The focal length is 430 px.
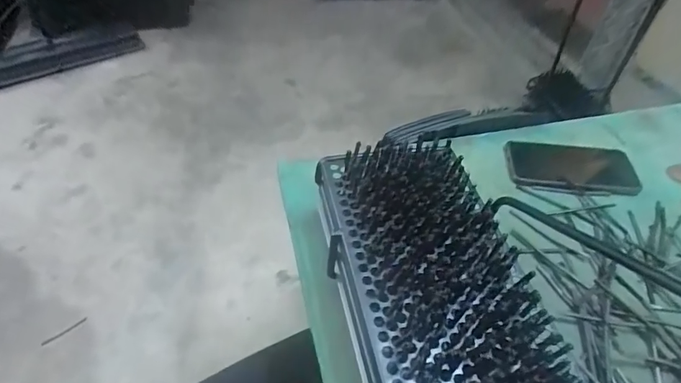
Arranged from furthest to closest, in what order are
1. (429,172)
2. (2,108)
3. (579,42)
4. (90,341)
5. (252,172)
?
(2,108), (579,42), (252,172), (90,341), (429,172)

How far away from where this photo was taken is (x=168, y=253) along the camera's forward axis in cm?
118.5

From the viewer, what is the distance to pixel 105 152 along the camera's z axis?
144.0cm

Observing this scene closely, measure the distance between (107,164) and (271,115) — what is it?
55.1 cm

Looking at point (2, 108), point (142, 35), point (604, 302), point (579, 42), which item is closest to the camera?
point (604, 302)

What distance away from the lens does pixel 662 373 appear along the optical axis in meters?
0.393

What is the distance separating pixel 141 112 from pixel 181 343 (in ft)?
2.721

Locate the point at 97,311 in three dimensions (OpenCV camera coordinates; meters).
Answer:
(-0.619, 0.306, 1.117)

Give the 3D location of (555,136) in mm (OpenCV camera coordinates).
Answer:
(307, -78, 606)

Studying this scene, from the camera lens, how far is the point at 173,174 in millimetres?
1339

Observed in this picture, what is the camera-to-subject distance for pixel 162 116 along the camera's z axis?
58.50 inches

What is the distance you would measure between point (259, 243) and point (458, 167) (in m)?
0.844

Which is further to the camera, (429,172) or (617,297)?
(617,297)

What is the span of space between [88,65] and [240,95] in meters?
0.687

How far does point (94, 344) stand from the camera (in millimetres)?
1032

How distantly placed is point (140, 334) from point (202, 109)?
0.886 m

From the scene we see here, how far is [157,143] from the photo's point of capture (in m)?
1.396

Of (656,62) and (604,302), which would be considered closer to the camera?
(604,302)

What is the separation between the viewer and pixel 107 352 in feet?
3.296

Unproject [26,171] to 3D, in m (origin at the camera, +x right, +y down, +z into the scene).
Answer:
(-1.067, -0.068, 1.496)

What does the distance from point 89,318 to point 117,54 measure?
1.082 metres

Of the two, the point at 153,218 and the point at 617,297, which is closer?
the point at 617,297

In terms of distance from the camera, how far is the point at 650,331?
410 millimetres
